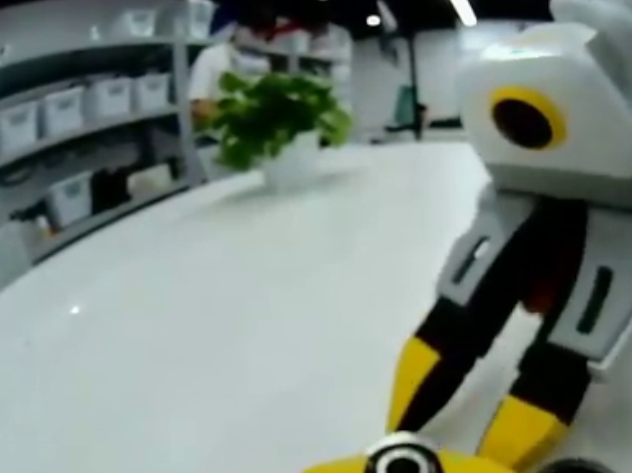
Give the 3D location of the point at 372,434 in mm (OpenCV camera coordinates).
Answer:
(24, 95, 147)

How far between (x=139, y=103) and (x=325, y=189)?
1.86 meters

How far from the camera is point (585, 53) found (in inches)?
2.84

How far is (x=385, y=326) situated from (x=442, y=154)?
1071 mm

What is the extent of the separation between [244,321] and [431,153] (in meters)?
1.14

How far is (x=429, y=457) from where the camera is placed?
0.10m

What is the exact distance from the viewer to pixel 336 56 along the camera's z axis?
164.58 inches

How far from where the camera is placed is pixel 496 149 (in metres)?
0.12

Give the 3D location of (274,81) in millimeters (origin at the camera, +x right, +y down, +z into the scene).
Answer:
(-109, -353, 736)

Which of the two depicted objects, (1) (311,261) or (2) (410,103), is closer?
(1) (311,261)

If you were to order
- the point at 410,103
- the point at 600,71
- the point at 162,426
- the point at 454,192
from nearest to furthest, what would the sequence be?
the point at 600,71 → the point at 162,426 → the point at 454,192 → the point at 410,103

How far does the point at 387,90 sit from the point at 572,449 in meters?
5.29

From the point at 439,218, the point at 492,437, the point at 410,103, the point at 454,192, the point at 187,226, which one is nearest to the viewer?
the point at 492,437

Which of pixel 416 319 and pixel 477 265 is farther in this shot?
pixel 416 319

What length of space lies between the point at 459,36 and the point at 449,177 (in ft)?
16.32

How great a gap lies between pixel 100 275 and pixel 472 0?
549.9 cm

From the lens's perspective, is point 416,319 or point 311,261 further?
point 311,261

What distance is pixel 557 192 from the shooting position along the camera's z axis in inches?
4.46

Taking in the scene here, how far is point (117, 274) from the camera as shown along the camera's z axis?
47.5 cm

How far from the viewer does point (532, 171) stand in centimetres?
11.1

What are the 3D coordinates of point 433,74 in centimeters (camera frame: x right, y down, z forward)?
(160.3, -251.8, 466.1)

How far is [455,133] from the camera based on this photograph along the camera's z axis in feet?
10.50

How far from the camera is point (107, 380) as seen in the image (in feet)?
0.74
